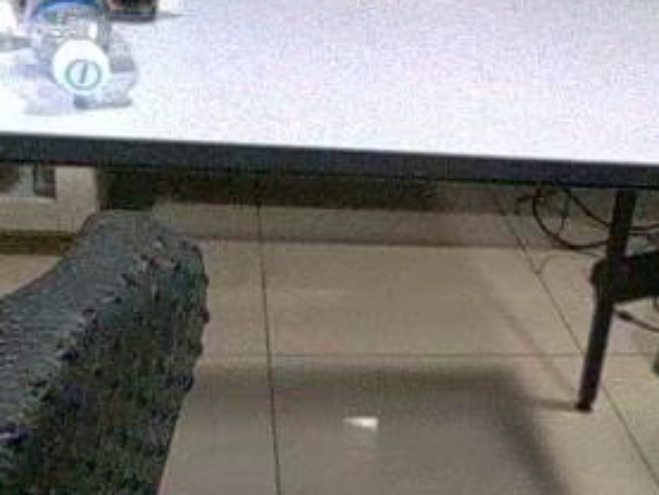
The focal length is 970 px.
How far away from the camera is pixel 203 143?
0.570 meters

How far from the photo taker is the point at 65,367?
7.3cm

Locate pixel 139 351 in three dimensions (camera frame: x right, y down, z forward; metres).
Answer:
(-0.016, 0.009, 0.086)

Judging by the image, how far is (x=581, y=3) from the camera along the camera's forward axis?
0.940 metres

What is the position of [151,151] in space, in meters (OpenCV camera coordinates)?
(-0.101, -0.057, 0.570)

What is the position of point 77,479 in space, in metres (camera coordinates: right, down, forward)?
(-0.019, 0.017, 0.078)

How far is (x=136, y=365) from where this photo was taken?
0.086m

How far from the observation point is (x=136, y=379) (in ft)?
0.286

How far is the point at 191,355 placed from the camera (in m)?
0.105

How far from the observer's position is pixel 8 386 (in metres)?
0.070

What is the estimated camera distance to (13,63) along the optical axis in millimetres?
656

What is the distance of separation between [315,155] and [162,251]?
0.487 meters

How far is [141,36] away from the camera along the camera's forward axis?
0.723 m

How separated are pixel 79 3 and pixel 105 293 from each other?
23.45 inches
